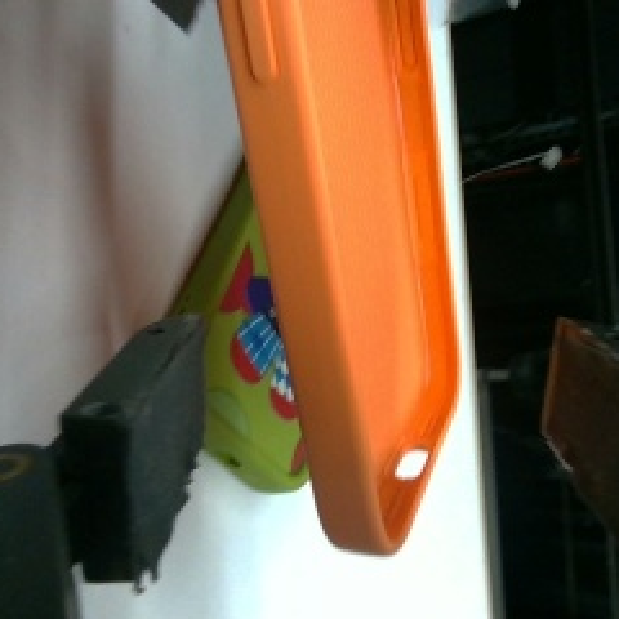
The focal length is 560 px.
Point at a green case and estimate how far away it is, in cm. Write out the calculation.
Position in the image: (251, 424)
Opposite edges: (209, 233), (261, 489)
Size in pixels = sqrt((261 - 209)^2 + (489 - 233)^2) = 261 px
Physical size ≈ 8.1 cm
Distance = focal length * physical size / size in pixels = 560 * 8.1 / 261 = 17.4 cm
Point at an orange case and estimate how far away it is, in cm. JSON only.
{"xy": [328, 58], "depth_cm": 10.3}
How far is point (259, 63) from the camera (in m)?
0.075
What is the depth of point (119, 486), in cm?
6.5
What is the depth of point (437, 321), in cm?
15.5
